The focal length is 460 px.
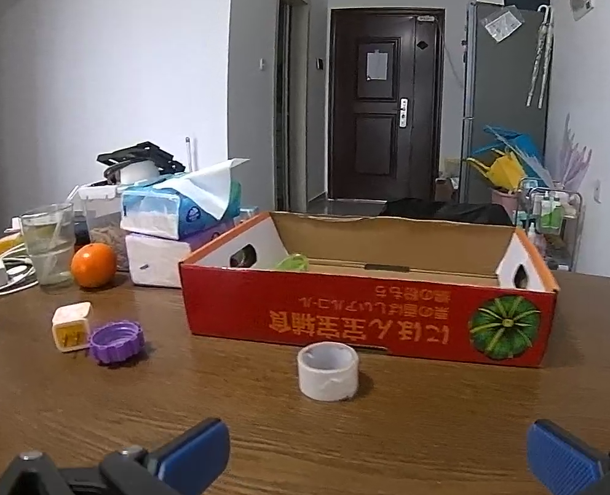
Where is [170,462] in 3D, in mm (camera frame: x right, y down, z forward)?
(-33, 48, 94)

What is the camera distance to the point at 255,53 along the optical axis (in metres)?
3.099

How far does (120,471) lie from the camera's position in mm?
77

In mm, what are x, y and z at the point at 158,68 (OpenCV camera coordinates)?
(-1009, -1219, 2824)

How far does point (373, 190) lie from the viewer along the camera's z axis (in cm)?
487.5

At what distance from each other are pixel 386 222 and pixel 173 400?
0.352 m

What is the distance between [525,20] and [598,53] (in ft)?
3.718

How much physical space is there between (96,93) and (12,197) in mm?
1385

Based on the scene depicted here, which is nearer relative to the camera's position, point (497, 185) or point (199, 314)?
point (199, 314)

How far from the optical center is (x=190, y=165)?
2923mm

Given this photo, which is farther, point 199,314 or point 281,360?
point 199,314

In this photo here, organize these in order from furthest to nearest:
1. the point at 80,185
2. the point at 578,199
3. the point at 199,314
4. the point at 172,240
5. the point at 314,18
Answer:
the point at 314,18
the point at 80,185
the point at 578,199
the point at 172,240
the point at 199,314

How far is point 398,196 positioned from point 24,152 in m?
3.724

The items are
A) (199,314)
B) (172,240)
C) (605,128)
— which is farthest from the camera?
(605,128)

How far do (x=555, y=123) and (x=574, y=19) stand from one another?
0.685 meters

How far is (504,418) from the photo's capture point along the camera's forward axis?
282 mm

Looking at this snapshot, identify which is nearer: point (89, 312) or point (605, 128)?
point (89, 312)

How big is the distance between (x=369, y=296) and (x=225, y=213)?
0.952ft

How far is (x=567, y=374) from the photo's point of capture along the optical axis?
0.327m

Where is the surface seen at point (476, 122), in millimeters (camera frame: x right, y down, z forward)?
(1089, -855, 2799)

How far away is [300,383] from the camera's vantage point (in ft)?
1.087

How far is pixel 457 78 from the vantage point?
4304 mm

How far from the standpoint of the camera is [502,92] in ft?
8.848
